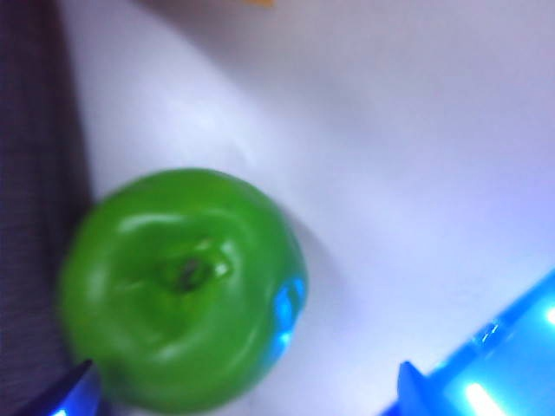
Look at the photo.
The distance between the lens and pixel (68, 95) is 18.7 cm.
The Euclidean distance from pixel (343, 113) to pixel (239, 140) measures 4.9 cm.
A straight line from pixel (451, 57) to pixel (222, 362) would be 15.9 cm long.
Pixel (222, 362) is at a depth of 11.3 cm.
Pixel (343, 113) sits 18.0 cm from the camera.
The z-distance from the camera to pixel (239, 140) is 18.3 cm.
Taking depth into account, pixel (68, 95) and pixel (171, 39) are 5.5 cm apart.
